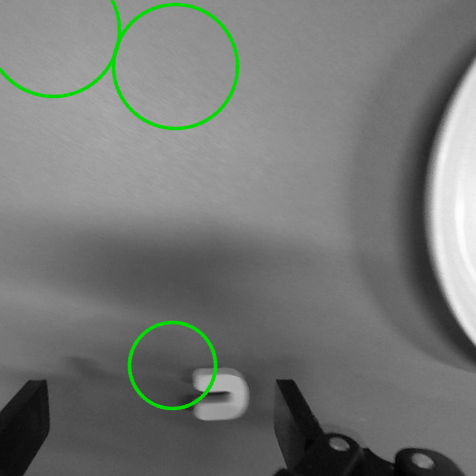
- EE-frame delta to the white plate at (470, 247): 142 mm to the right, 59 mm up, 18 mm forward
